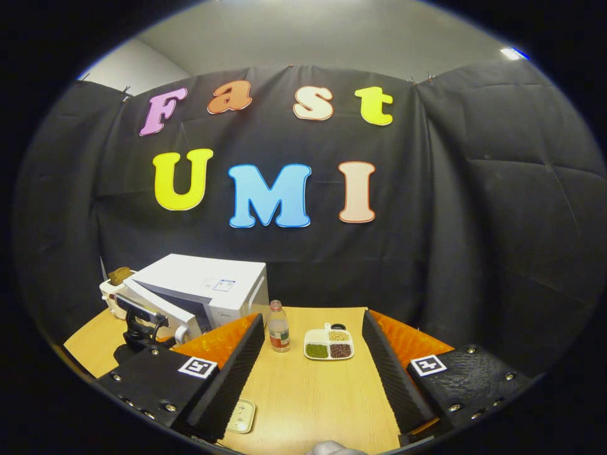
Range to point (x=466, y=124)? It's 49.4 centimetres away.
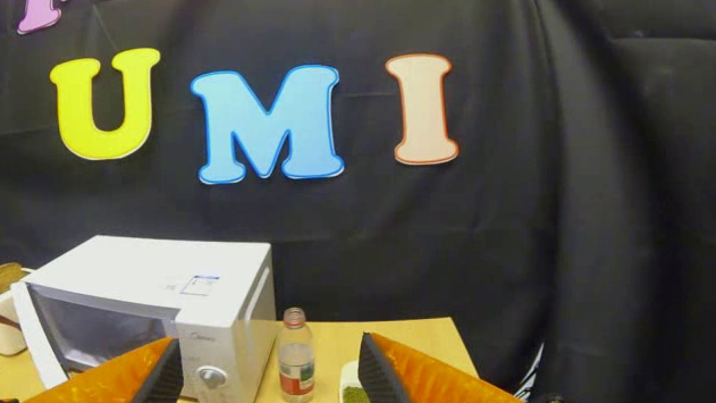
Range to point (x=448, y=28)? It's 78.2 centimetres away.
